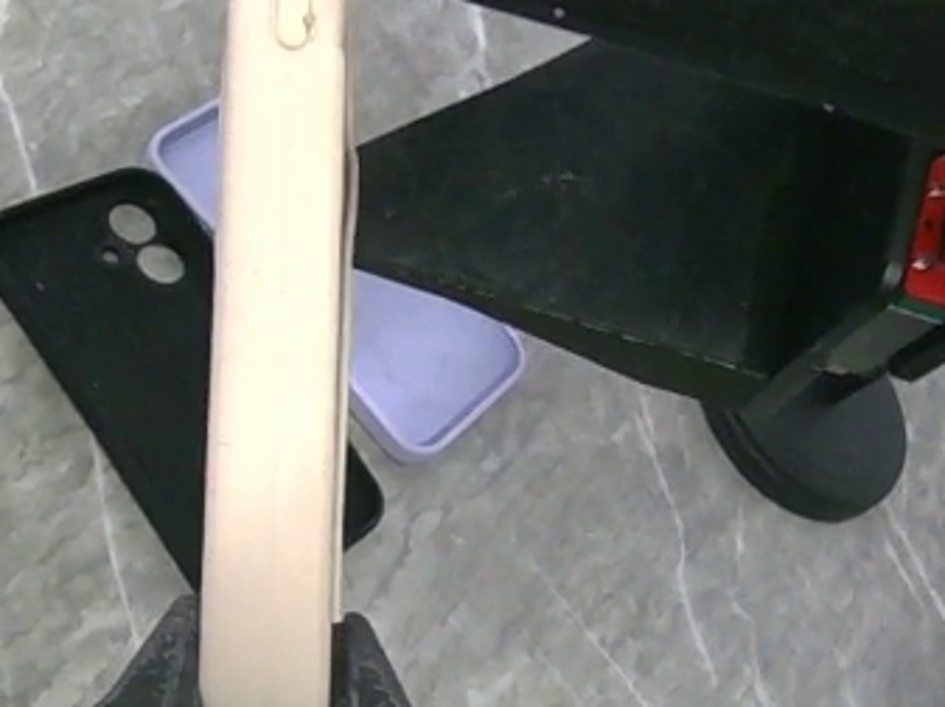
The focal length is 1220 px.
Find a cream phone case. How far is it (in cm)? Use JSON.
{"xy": [273, 447], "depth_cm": 10.9}
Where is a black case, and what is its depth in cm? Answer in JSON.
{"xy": [116, 329], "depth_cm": 39.7}
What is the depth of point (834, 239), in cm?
17.7
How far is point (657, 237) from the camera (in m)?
0.191
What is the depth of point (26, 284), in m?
0.389
